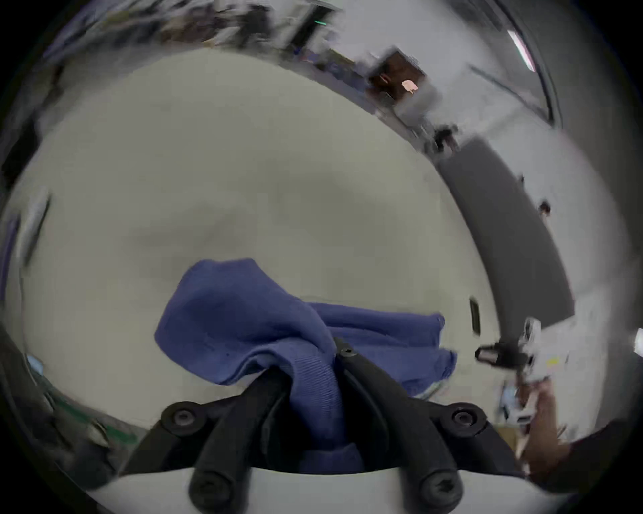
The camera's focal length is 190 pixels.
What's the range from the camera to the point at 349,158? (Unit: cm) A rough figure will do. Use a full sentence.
Along the camera's viewing axis, the point at 349,158 is 54 cm out.
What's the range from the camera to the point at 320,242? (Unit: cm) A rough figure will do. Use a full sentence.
Along the camera's viewing axis, the point at 320,242 is 35 cm out.
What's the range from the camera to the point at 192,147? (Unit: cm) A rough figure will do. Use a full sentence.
Along the camera's viewing axis, the point at 192,147 is 31 cm out.
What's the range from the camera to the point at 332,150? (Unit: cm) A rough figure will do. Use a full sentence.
Along the camera's viewing axis, the point at 332,150 is 52 cm out.
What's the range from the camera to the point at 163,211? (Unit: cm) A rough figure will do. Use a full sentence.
Along the camera's viewing axis, the point at 163,211 is 24 cm out.
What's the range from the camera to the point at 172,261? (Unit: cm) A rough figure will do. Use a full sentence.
Along the camera's viewing axis, the point at 172,261 is 22 cm out.
